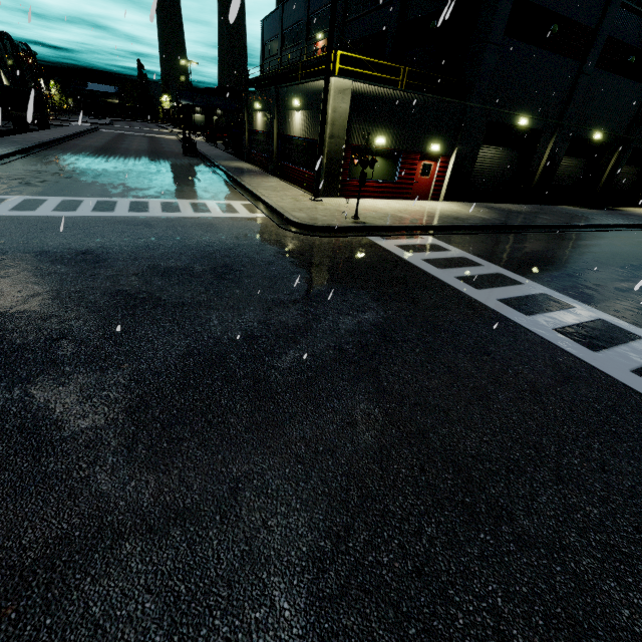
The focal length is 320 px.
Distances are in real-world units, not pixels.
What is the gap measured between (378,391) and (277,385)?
1401mm

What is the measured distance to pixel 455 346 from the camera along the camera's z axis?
5703mm

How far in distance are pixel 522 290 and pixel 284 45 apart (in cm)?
4436

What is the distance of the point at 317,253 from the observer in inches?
368

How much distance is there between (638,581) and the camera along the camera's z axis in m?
2.74

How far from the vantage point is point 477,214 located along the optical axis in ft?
54.8

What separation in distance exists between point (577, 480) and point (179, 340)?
214 inches

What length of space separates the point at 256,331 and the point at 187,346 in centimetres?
111

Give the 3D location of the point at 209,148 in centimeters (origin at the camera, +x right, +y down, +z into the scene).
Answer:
(-1236, -1901, 3547)

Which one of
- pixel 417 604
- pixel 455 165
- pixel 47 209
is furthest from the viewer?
pixel 455 165

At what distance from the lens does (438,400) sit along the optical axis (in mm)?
4434

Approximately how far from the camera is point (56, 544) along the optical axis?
8.29 ft

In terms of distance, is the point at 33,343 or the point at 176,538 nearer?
the point at 176,538

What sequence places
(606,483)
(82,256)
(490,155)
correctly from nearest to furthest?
(606,483), (82,256), (490,155)

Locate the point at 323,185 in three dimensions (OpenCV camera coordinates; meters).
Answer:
(0.12, -6.68, 15.77)

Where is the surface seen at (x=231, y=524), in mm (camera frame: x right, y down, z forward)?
(-780, 1765, 2789)

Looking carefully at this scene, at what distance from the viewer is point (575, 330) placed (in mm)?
6762

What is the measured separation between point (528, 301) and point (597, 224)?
50.1 feet

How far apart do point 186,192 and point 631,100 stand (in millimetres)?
29887

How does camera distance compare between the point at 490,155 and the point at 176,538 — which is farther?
the point at 490,155

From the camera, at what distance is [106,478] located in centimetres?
301

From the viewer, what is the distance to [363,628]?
7.50ft
